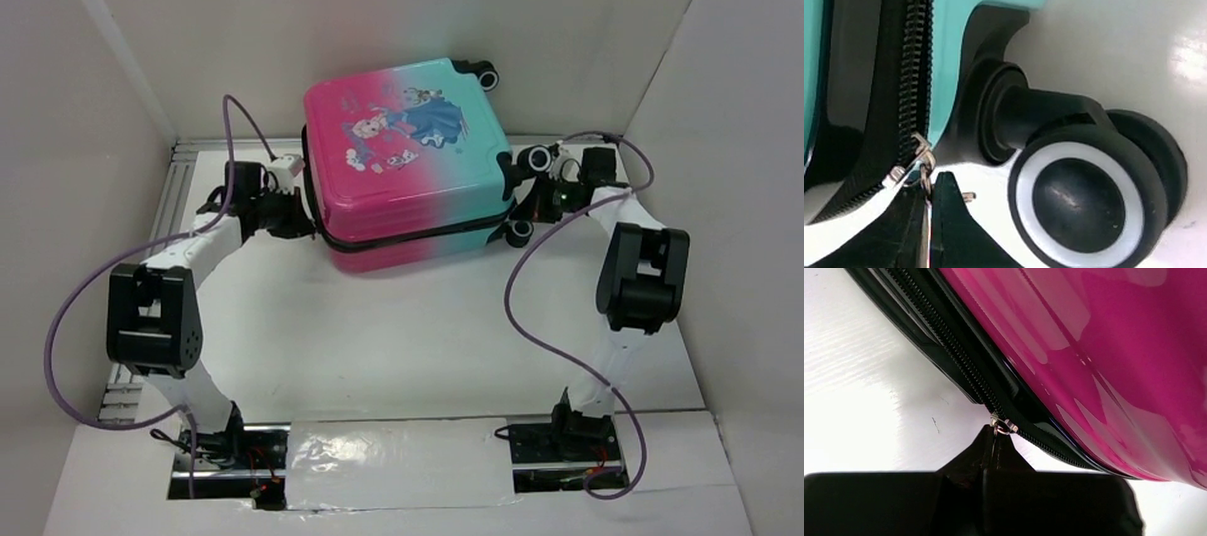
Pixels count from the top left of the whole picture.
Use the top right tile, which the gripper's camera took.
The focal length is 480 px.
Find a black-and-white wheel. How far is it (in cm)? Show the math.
Position in the image: (1084, 202)
Edge pixels: (1009, 197), (1166, 197)
Span in the image = 1166 - 1009 = 157 px
Real span ≈ 5.6 cm
Distance from the camera = focal length × real span / span in the image = 480 × 5.6 / 157 = 17.1 cm
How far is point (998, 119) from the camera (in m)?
0.19
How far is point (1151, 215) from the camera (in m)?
0.16
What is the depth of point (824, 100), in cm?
11.9
